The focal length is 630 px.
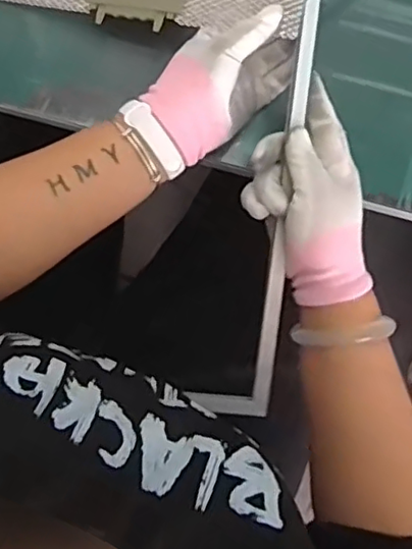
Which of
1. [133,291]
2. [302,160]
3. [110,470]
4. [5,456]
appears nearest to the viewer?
[5,456]

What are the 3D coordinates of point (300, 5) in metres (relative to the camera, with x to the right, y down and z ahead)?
(0.073, -0.208, 0.473)

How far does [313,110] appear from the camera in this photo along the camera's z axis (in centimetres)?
48.3

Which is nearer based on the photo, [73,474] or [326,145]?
[73,474]

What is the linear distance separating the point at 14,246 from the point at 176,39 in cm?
21.1

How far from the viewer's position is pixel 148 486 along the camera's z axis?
0.342 meters

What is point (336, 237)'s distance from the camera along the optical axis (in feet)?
1.555

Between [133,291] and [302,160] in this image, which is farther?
[133,291]

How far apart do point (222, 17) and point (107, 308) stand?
386mm

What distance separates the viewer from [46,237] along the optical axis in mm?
448

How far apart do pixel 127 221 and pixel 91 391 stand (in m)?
0.568

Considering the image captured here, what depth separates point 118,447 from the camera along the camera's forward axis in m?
0.352

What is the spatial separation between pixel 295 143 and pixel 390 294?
81.4 cm

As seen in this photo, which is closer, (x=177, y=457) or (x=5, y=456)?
(x=5, y=456)

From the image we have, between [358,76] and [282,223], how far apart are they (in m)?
0.704

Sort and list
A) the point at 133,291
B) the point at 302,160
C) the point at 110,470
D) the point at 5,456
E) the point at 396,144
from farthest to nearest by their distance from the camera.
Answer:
the point at 396,144, the point at 133,291, the point at 302,160, the point at 110,470, the point at 5,456

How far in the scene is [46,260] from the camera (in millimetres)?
461

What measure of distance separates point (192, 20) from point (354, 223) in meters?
0.205

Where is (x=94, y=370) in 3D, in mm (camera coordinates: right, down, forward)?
(-64, 54, 363)

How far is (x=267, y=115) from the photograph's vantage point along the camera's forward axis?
1.816 ft

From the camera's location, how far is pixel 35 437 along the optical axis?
1.032 feet

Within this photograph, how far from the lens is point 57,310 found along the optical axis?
74.5 centimetres

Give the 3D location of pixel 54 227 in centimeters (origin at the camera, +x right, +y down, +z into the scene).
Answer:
(-10.9, -3.4, 44.6)
